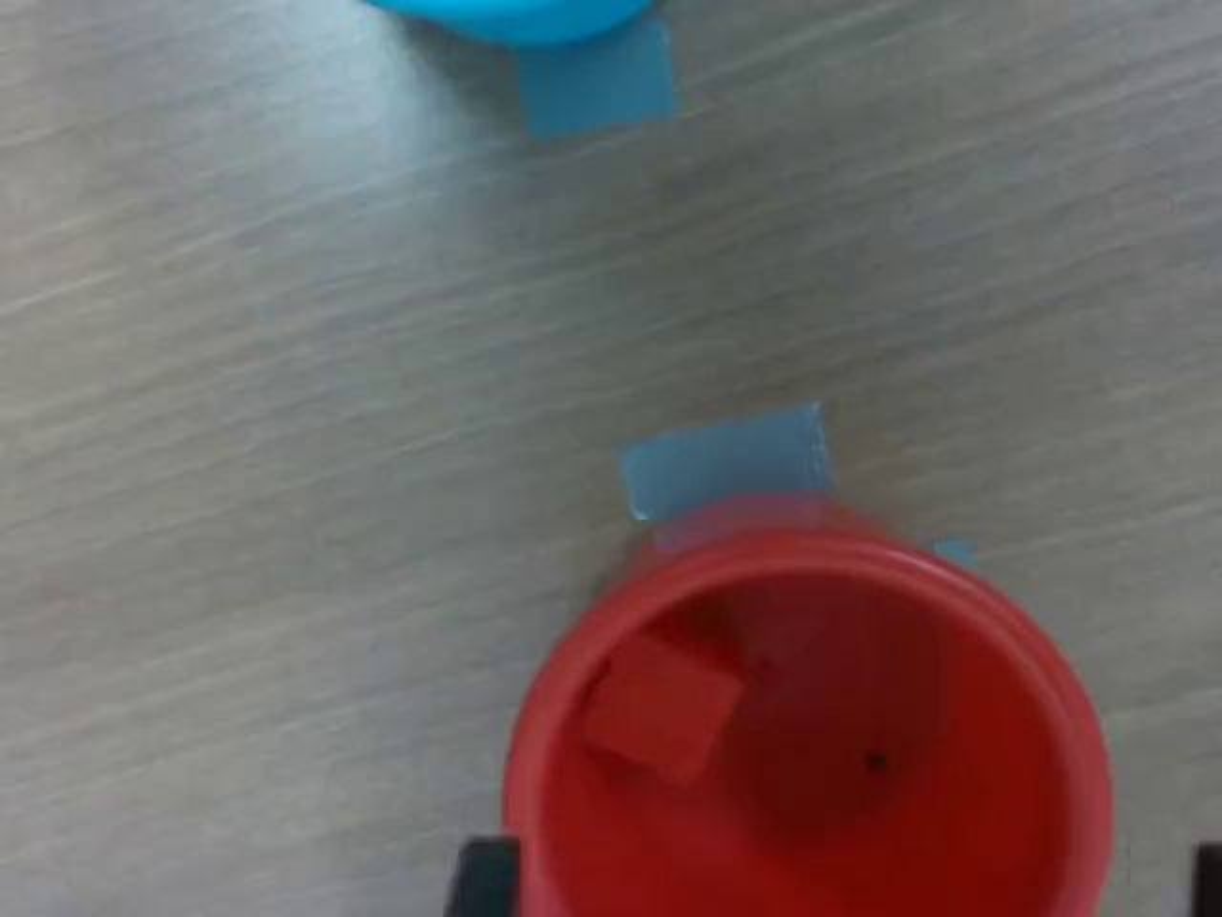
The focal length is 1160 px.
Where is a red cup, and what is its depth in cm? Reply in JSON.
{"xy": [905, 763], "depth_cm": 24.9}
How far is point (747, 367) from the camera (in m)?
0.25
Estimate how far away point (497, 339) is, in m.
0.25
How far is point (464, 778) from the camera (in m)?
0.27
